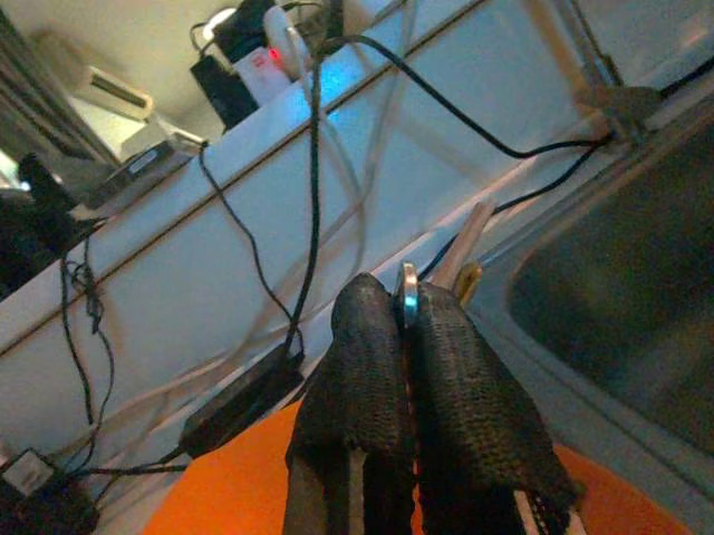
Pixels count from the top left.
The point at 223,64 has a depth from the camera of 48.4 cm.
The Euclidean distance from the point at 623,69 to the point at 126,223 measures 53.6 cm.
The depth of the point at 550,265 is 39.0 cm.
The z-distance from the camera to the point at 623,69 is 47.7 cm.
